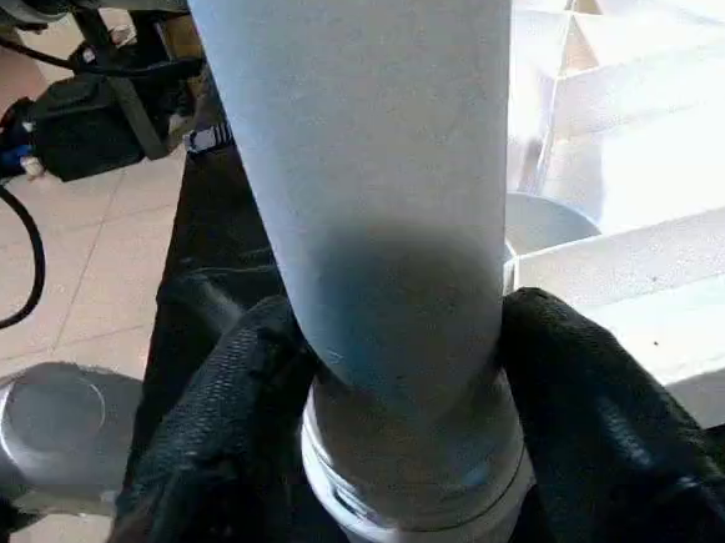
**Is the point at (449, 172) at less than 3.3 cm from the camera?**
no

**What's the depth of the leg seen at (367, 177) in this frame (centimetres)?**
6.5 cm

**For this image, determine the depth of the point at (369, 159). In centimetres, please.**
6.3 cm

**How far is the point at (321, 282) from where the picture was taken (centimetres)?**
7.8 cm

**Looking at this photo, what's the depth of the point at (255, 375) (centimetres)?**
7.9 cm

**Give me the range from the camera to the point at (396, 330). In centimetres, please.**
8.0 cm

